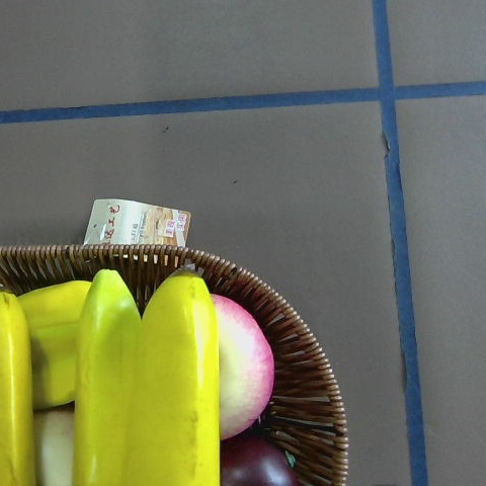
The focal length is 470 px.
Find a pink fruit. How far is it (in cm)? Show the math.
Location: (246, 361)
Opposite edges: (241, 306), (249, 426)
Size in the image = √((249 − 241)² + (426 − 306)²) = 120 px
Actual size ≈ 6.4 cm
Distance from the camera = focal length × actual size / size in the image = 470 × 6.4 / 120 = 25.1 cm
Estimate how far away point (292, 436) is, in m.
0.289
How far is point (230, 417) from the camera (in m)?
0.239
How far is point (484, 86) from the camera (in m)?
0.329
